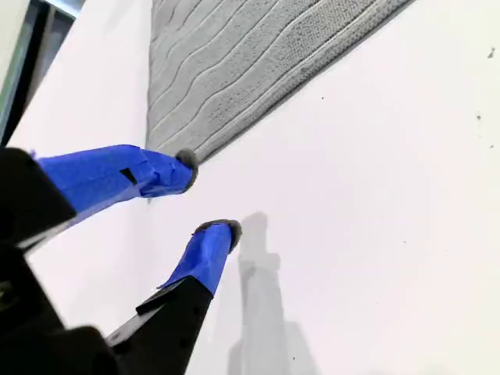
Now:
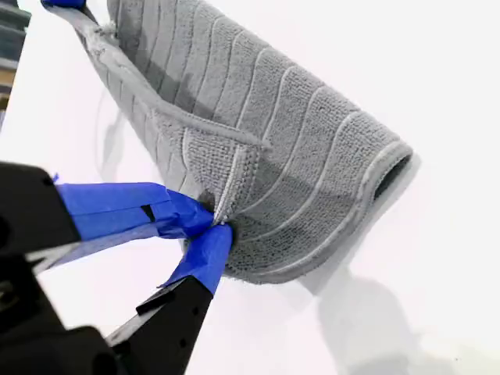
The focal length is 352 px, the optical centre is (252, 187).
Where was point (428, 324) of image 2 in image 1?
[289, 307]
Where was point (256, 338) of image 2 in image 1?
[147, 288]
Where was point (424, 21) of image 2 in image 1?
out of view
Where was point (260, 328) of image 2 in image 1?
[154, 279]
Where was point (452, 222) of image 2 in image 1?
[347, 201]
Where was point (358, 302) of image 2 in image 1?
[240, 270]
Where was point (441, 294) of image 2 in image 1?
[311, 277]
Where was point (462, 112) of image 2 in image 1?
[398, 83]
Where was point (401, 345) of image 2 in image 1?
[258, 324]
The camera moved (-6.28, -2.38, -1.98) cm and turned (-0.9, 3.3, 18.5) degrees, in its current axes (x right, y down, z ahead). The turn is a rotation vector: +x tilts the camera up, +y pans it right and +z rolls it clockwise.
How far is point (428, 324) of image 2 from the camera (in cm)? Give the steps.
In image 1: (289, 307)
Lens distortion: small
With the camera's turn undone = (289, 307) rotated by (0.9, -3.3, -18.5) degrees = (304, 286)
Shift in x = 304 - 428 = -124 px
Pixels from centre = 304 - 252 = 52 px
Depth = (focal length · move right - pixels from centre · move ahead) / shift = (352 · (-6.28) - 52 · (-1.98)) / (-124) = (-2210.56 - (-102.96)) / (-124) = -2107.6 / (-124) = 17.0 cm
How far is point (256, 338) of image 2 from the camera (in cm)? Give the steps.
In image 1: (147, 288)
Lens distortion: small
With the camera's turn undone = (147, 288) rotated by (0.9, -3.3, -18.5) degrees = (163, 315)
Shift in x = 163 - 256 = -93 px
Pixels from centre = 163 - 252 = -89 px
Depth = (focal length · move right - pixels from centre · move ahead) / shift = (352 · (-6.28) - (-89) · (-1.98)) / (-93) = (-2210.56 - 176.22) / (-93) = -2386.78 / (-93) = 25.7 cm
